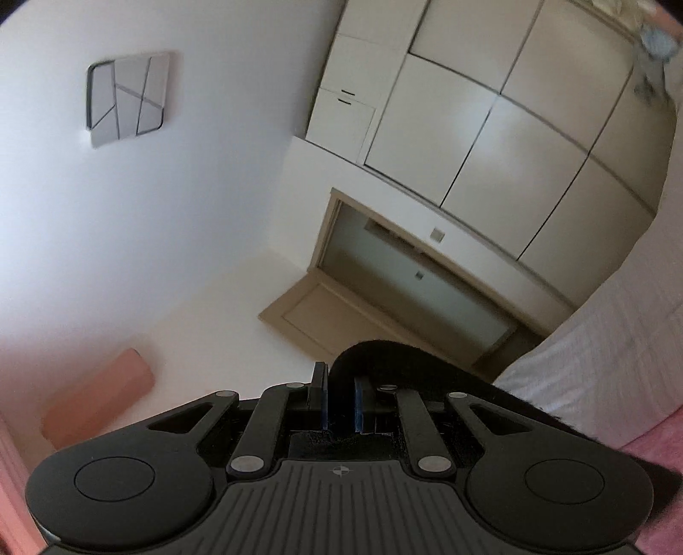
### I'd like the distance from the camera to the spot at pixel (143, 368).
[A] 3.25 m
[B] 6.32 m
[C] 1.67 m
[C]

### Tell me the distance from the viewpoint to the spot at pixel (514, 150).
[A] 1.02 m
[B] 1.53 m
[B]

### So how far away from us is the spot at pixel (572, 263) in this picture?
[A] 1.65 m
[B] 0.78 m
[A]

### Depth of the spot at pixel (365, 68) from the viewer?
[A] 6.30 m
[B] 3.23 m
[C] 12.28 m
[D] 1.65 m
[D]

